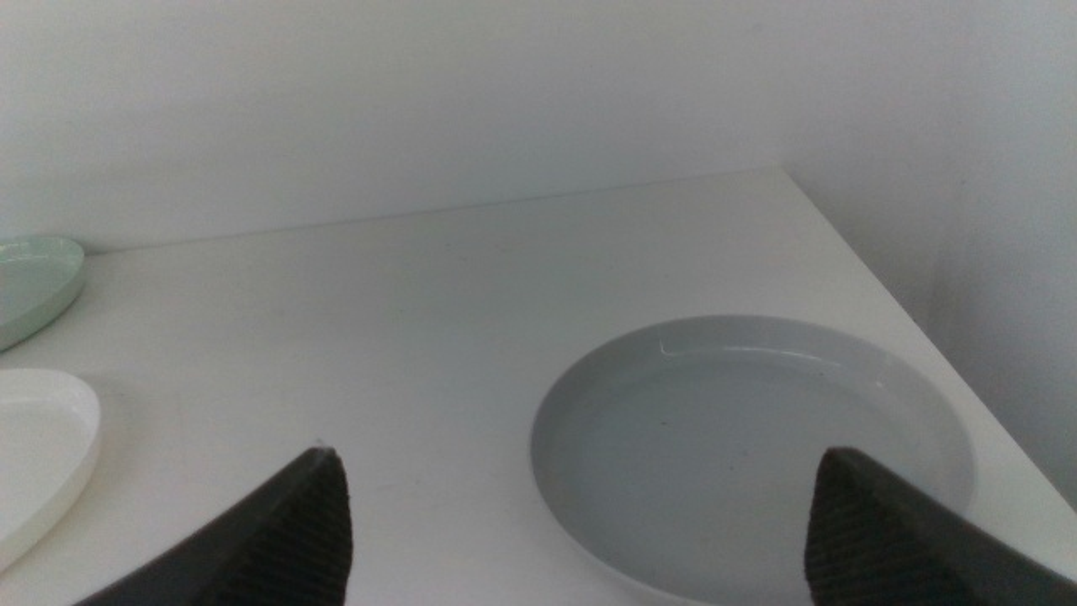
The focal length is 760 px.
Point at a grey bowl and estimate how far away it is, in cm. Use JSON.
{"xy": [759, 440], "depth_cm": 36.1}
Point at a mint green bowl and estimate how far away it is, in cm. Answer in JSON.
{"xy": [34, 276], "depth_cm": 60.9}
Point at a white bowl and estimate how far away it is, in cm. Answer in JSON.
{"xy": [34, 446], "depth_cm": 41.1}
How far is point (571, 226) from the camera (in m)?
0.59
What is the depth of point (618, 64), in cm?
57.8
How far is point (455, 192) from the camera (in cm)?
62.2
